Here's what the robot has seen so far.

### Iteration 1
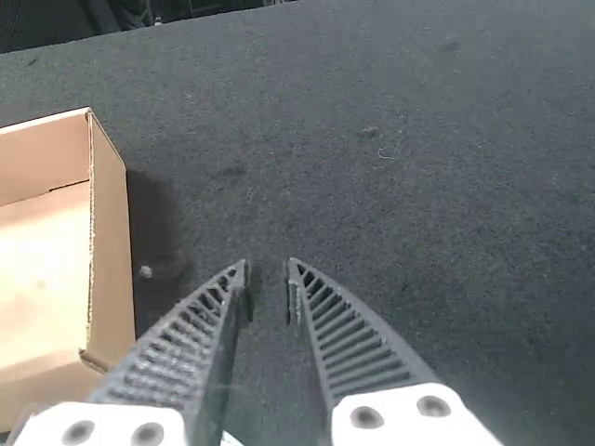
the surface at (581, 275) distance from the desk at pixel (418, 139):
0.112 m
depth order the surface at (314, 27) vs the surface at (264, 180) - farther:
the surface at (314, 27)
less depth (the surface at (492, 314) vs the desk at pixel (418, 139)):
the surface at (492, 314)

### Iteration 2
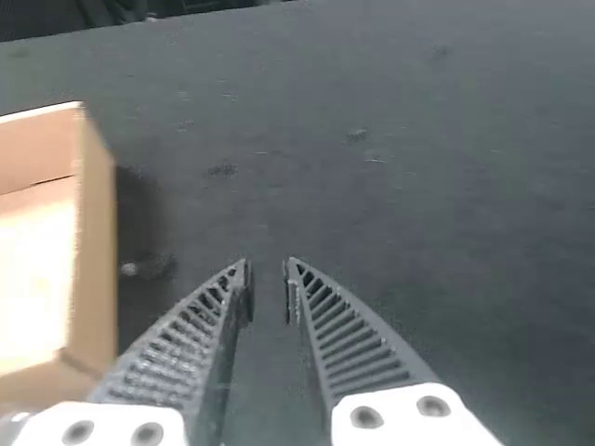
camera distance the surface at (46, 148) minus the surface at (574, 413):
0.063 m

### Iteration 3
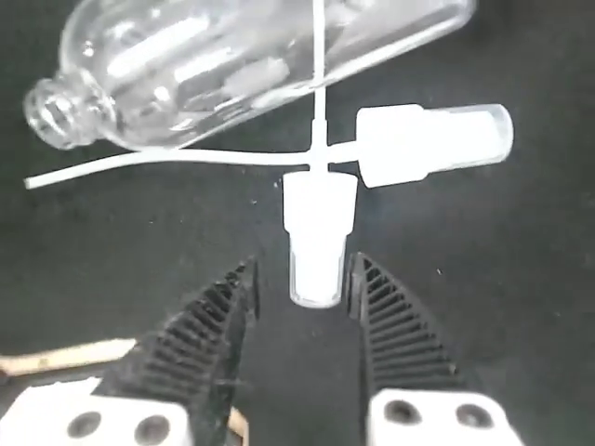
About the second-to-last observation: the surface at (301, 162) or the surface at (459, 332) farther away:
the surface at (301, 162)

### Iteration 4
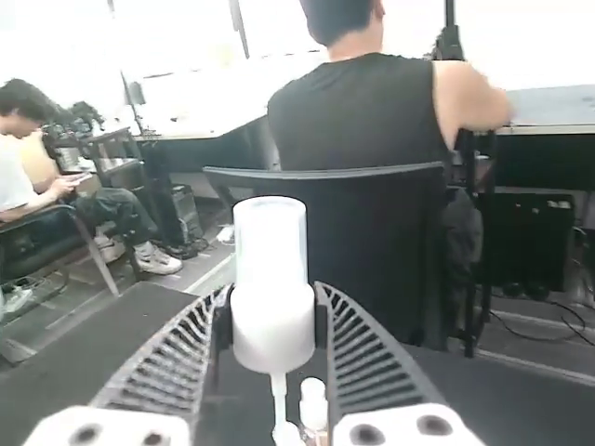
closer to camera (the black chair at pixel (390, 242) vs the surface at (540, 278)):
the black chair at pixel (390, 242)
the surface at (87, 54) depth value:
2.740 m

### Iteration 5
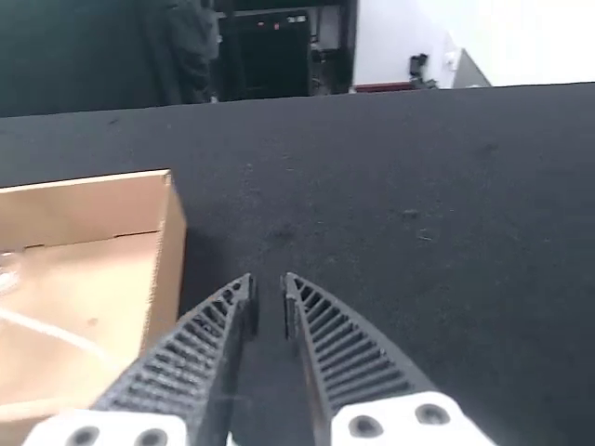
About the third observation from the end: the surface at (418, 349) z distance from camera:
0.094 m
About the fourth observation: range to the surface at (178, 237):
2.395 m

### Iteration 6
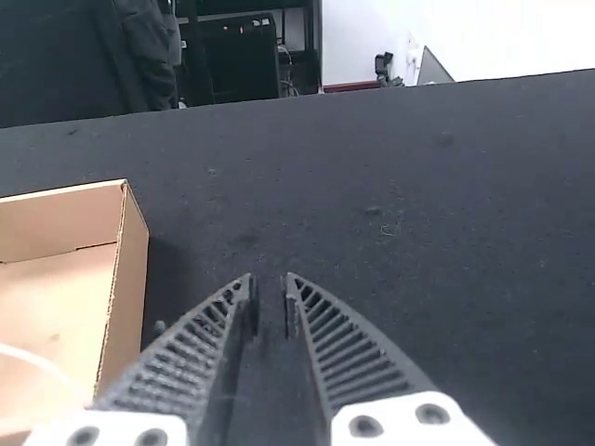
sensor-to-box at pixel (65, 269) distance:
0.262 m
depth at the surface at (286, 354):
0.220 m
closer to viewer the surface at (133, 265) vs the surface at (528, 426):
the surface at (528, 426)
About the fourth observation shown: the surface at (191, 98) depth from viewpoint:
2.824 m
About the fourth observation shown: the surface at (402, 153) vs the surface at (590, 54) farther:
the surface at (590, 54)
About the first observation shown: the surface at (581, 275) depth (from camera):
0.199 m
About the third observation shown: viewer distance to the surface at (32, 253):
0.160 m
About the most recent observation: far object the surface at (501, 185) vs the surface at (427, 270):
the surface at (501, 185)
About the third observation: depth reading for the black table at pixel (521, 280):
0.161 m
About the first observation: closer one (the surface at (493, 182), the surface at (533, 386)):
the surface at (533, 386)
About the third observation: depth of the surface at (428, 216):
0.151 m
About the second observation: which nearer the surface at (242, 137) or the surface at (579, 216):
the surface at (579, 216)
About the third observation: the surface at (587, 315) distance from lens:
0.168 m
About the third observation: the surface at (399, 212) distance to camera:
0.150 m
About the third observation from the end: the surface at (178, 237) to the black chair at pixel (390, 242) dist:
1.865 m
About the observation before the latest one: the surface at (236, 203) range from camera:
0.294 m
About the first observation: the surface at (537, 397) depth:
0.173 m
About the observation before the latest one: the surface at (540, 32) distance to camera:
0.653 m
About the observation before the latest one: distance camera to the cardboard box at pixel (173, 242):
0.241 m
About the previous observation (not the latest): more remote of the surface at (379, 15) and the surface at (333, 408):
the surface at (379, 15)
